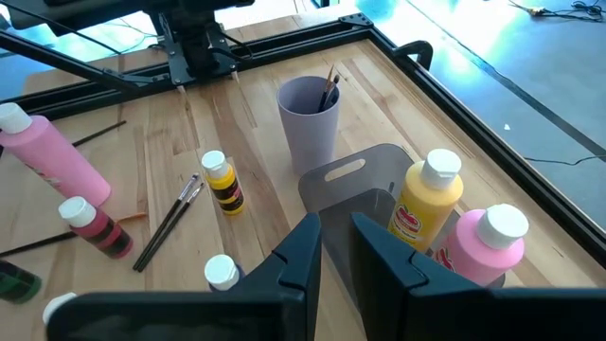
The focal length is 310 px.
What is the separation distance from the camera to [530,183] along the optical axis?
40.7cm

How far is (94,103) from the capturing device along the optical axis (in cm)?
55.6

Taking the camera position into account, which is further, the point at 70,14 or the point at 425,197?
the point at 70,14

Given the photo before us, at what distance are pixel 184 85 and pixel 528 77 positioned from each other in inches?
85.17

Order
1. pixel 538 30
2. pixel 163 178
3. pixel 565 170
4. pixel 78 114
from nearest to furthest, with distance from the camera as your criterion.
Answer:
pixel 163 178
pixel 78 114
pixel 565 170
pixel 538 30

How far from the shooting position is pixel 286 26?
70.7 cm

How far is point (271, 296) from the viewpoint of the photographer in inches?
1.35

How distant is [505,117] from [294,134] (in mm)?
1774

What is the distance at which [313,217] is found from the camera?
0.099m

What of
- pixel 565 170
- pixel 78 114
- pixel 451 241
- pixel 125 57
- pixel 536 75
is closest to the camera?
pixel 451 241

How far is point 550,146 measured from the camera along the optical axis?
1.577 meters

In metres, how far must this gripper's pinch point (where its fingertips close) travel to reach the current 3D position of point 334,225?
0.293

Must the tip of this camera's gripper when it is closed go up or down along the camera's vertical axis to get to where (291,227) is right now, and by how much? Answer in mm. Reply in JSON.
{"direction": "down", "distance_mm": 56}

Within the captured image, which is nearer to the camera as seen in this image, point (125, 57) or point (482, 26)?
point (125, 57)

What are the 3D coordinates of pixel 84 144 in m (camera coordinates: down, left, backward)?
(-0.043, 0.374, -0.506)

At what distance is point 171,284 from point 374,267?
1.157 feet

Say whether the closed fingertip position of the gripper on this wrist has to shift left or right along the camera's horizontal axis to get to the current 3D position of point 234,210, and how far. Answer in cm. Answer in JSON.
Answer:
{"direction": "left", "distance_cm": 10.9}

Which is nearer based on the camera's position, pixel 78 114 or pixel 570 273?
pixel 570 273

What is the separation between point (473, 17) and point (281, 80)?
8.203 ft

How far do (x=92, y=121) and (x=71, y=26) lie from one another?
1.129 feet

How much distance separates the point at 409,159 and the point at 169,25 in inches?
18.23

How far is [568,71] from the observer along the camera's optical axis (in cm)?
194.0

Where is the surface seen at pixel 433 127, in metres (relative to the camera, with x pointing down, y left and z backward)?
(-0.070, -0.203, -0.500)

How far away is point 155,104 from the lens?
563 millimetres

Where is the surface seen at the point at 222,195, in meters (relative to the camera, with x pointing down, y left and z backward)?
(0.031, 0.107, -0.377)

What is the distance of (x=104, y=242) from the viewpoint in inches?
13.77

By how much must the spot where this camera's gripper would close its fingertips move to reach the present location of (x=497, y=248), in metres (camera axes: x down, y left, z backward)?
(0.038, -0.125, -0.109)
